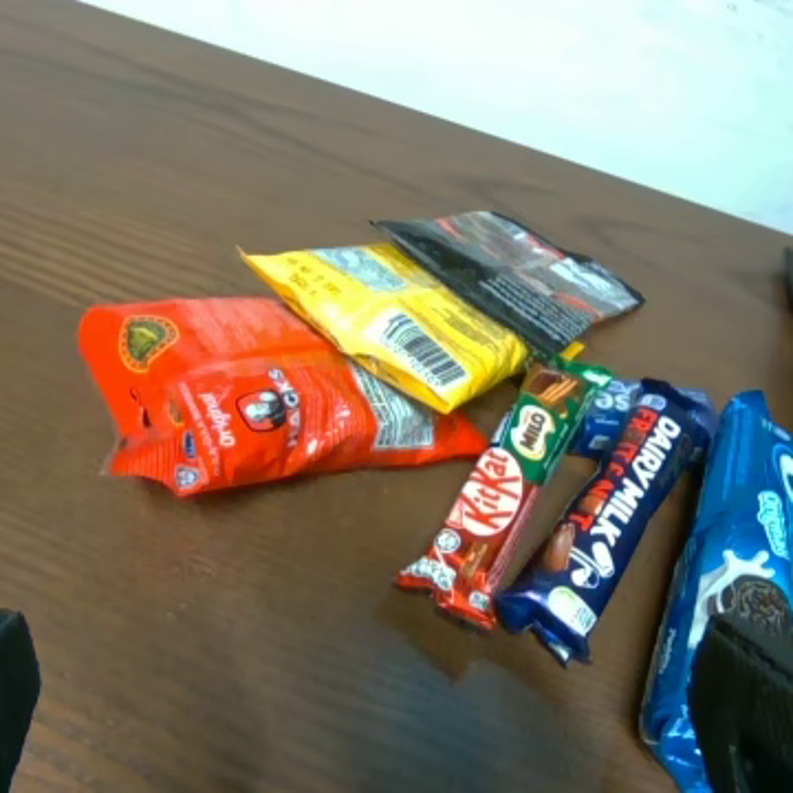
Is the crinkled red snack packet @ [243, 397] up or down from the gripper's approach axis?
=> down
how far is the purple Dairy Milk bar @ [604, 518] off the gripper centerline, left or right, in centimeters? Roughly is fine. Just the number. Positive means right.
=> 9
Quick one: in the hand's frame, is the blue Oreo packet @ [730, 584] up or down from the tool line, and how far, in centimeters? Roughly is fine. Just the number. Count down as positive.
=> 9
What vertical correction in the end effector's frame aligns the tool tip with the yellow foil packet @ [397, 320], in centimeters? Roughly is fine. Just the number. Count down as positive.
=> 3
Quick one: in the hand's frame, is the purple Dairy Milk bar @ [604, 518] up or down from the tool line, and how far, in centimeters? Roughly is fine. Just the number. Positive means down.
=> 9
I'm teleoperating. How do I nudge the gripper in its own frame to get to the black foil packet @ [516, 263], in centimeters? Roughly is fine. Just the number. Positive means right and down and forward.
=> [9, 4, 33]
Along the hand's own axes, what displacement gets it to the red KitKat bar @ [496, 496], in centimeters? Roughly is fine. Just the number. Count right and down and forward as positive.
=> [5, 8, 16]
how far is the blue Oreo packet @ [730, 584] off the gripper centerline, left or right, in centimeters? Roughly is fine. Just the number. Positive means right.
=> 13
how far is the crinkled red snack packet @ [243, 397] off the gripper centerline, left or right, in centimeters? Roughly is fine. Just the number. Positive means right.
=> -4
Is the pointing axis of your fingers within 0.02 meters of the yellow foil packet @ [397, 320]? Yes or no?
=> no
